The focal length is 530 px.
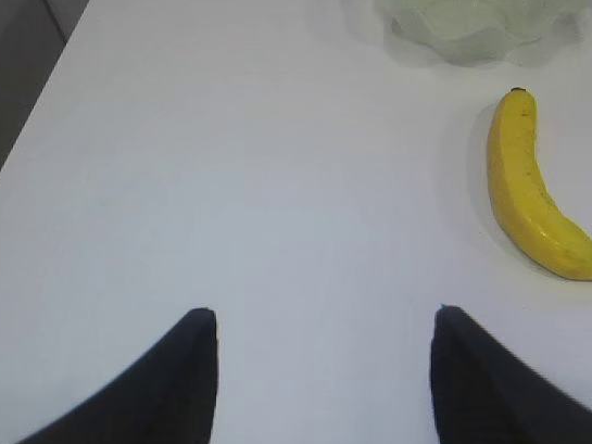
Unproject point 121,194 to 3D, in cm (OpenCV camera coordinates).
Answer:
(-14.6, -2.3, 45.3)

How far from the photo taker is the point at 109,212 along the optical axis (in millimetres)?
442

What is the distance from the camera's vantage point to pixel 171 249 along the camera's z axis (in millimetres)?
416

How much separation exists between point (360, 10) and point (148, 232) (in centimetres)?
35.6

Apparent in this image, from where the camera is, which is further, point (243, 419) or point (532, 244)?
point (532, 244)

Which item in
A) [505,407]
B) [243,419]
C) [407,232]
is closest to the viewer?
[505,407]

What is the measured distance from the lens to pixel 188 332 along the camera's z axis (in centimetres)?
10.5

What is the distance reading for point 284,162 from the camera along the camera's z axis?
465 millimetres

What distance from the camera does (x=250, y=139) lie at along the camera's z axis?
48.5 centimetres

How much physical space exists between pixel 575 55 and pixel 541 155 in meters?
0.153

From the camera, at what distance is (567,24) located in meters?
0.559

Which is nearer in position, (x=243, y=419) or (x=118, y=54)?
(x=243, y=419)

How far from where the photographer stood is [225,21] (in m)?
0.601

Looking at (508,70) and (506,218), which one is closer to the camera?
(506,218)

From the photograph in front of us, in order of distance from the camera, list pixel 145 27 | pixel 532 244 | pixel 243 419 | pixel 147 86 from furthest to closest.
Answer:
pixel 145 27, pixel 147 86, pixel 532 244, pixel 243 419

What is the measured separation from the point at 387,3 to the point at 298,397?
0.421 metres

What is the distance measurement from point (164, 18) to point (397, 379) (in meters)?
0.476

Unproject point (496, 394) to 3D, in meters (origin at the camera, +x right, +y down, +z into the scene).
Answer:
(0.031, 0.027, 0.083)

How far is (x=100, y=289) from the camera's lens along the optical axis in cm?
39.9

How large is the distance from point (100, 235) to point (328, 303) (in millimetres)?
190

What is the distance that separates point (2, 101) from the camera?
1270mm

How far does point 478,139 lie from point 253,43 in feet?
0.856

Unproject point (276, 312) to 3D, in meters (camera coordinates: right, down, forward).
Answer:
(-0.014, 0.063, 0.378)
